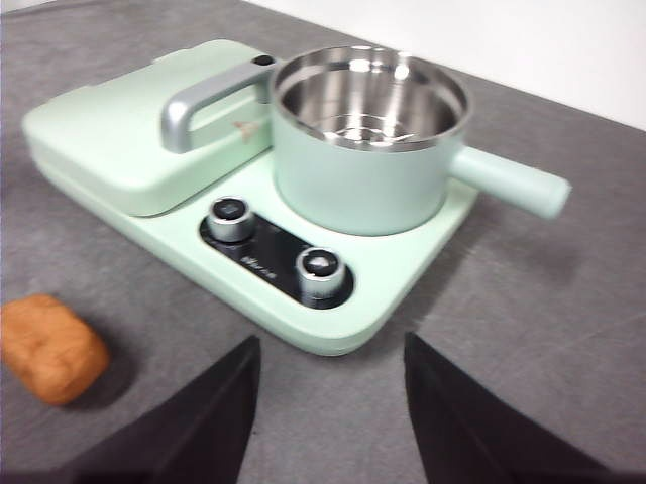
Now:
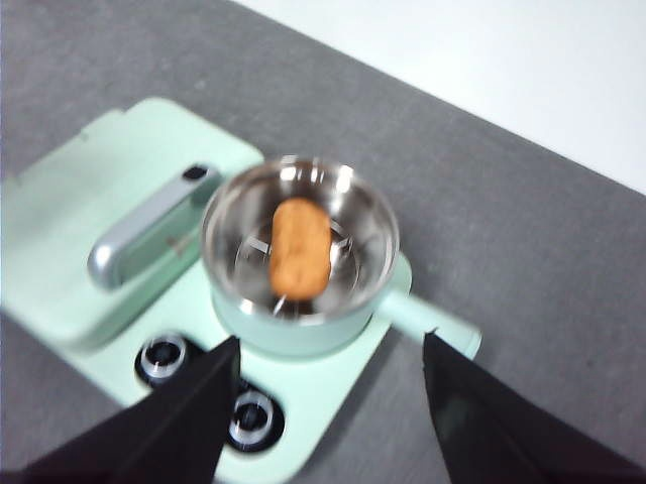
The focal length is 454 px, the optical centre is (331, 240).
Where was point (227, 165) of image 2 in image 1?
hidden
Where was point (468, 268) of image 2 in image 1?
hidden
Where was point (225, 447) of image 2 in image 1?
[291, 297]
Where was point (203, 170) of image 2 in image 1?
[271, 60]
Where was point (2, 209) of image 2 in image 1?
[79, 100]
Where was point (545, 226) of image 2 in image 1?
[610, 171]
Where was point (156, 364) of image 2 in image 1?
[223, 218]
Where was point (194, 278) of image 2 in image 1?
[257, 169]
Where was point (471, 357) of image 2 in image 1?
[563, 200]
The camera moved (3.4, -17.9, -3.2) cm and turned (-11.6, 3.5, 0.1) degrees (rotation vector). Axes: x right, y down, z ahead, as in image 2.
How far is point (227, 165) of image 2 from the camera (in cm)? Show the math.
Match in image 1: hidden, so can't triangulate
Estimated depth ≈ 45.1 cm
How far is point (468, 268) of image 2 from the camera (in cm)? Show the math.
Match in image 1: hidden, so can't triangulate
Estimated depth ≈ 52.9 cm
